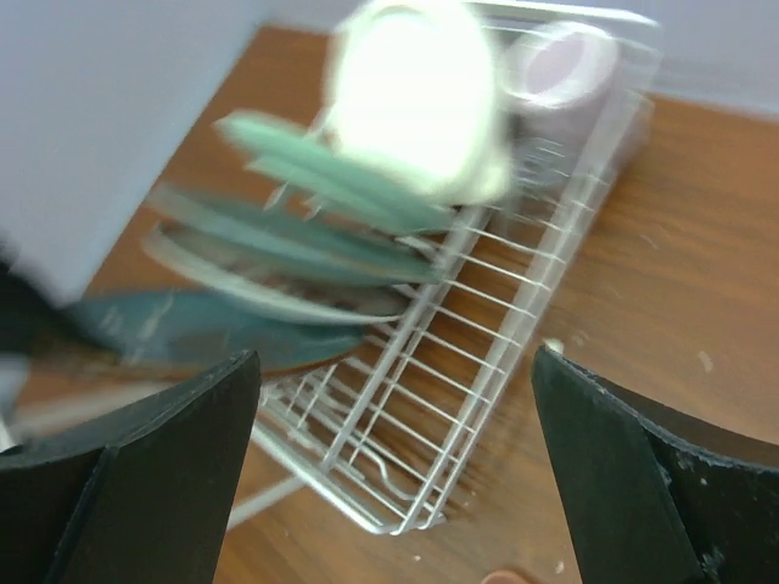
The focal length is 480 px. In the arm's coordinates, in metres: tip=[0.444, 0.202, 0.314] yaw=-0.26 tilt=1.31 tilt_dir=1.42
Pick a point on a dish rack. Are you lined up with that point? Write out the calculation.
Dish rack: at (380, 428)
Going straight down, the gripper lands at: (530, 451)
Gap right in the image ≈ -0.137 m
Gap up in the image ≈ 0.027 m
Image right, in the arm's axes = (cos(yaw), sin(yaw)) = (cos(-0.26), sin(-0.26)) = (0.966, -0.257)
Image up, in the arm's axes = (-sin(yaw), cos(yaw)) = (0.257, 0.966)
Move = gap right × image right + gap up × image up = -0.137 × (0.966, -0.257) + 0.027 × (0.257, 0.966) = (-0.125, 0.061) m
Goal = tip + move = (0.444, 0.202) + (-0.125, 0.061) = (0.319, 0.263) m
Distance to move = √((-0.125)² + 0.061²) = 0.139 m
Lined up (within 0.02 m)? 0.139 ≥ 0.02, so no
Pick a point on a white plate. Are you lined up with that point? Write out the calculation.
White plate: at (412, 97)
Going straight down, the gripper lands at: (530, 451)
Gap right in the image ≈ -0.046 m
Gap up in the image ≈ 0.269 m
Image right, in the arm's axes = (cos(yaw), sin(yaw)) = (cos(-0.26), sin(-0.26)) = (0.966, -0.257)
Image up, in the arm's axes = (-sin(yaw), cos(yaw)) = (0.257, 0.966)
Move = gap right × image right + gap up × image up = -0.046 × (0.966, -0.257) + 0.269 × (0.257, 0.966) = (0.025, 0.272) m
Goal = tip + move = (0.444, 0.202) + (0.025, 0.272) = (0.469, 0.474) m
Distance to move = √(0.025² + 0.272²) = 0.273 m
Lined up (within 0.02 m)? 0.273 ≥ 0.02, so no
